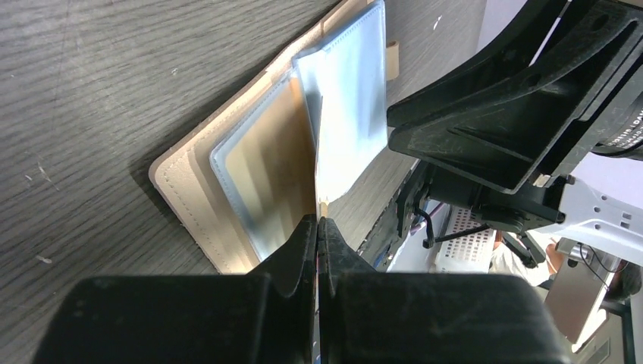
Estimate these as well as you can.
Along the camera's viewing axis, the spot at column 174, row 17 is 94mm out.
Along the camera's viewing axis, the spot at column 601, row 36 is 142mm out.
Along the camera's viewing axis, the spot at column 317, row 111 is 157mm out.
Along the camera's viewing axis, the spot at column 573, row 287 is 939mm out.
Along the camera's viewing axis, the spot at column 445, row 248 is 781mm out.
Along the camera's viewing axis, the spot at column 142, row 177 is 99mm out.
